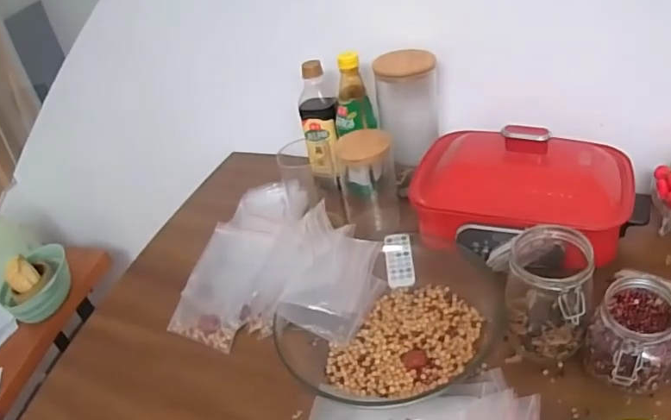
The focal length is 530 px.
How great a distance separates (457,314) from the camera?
647mm

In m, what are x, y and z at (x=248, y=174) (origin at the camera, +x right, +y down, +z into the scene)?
(-0.185, -0.076, 1.114)

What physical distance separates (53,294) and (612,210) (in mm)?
1432

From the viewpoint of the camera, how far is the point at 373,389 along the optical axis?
0.58 metres

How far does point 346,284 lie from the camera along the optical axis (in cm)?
69.3

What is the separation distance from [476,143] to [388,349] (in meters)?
0.36

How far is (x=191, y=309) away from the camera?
0.79m

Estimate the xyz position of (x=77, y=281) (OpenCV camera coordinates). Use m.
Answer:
(-0.836, 0.191, 1.540)

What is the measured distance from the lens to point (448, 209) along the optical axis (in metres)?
0.74

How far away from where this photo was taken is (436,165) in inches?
31.43

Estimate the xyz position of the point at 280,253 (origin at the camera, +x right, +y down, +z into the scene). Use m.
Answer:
(-0.079, 0.059, 0.755)

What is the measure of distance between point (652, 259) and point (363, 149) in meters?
0.47

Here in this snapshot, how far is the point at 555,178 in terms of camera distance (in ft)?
2.30

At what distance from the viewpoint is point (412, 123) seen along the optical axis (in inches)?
34.40

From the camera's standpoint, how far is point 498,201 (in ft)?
2.34
